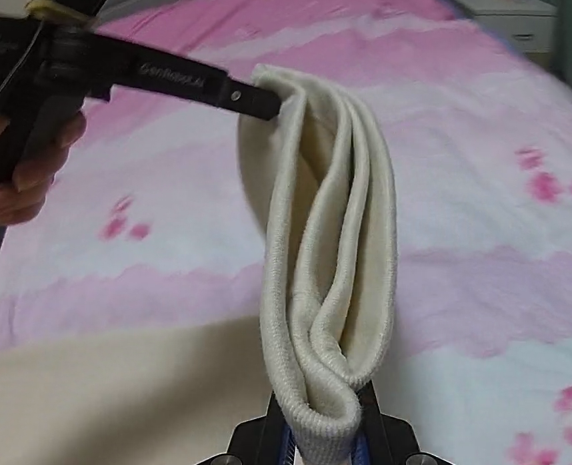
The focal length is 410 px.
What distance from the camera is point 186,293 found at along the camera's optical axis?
0.451 m

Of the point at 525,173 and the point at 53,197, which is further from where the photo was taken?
the point at 53,197

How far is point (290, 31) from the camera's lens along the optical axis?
0.967 m

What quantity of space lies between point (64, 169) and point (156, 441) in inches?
23.59

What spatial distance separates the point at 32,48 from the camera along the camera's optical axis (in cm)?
13.3

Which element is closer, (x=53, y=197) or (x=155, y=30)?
(x=53, y=197)

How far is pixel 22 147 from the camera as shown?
0.558 feet

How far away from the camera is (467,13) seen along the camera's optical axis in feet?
4.850

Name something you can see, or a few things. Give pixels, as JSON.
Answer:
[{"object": "cream knitted pants", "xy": [329, 231]}]

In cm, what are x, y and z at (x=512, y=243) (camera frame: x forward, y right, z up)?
(40.7, 24.9, -0.8)

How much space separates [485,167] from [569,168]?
0.370 ft

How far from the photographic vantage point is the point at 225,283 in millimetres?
453

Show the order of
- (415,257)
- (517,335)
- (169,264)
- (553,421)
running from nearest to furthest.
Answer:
(553,421), (517,335), (415,257), (169,264)

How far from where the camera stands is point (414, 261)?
0.404m

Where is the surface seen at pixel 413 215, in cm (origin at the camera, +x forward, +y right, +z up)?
(44.0, 13.9, 2.1)

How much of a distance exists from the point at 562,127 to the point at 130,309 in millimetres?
616

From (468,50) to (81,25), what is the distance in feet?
2.454

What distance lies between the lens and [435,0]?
0.979m
